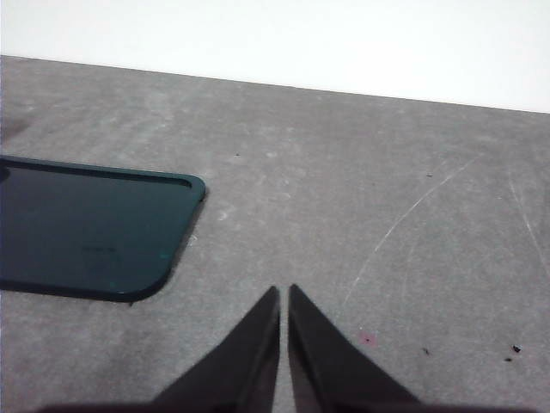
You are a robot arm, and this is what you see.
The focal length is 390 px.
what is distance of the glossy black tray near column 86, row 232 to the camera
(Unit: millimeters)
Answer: 311 mm.
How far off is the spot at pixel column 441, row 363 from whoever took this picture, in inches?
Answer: 9.5 in.
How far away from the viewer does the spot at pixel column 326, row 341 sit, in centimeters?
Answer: 8.6 cm.
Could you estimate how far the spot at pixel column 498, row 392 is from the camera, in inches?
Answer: 9.0 in.
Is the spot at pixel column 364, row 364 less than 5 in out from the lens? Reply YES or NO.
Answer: YES.
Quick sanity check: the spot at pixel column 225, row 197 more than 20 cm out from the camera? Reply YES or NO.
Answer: YES.
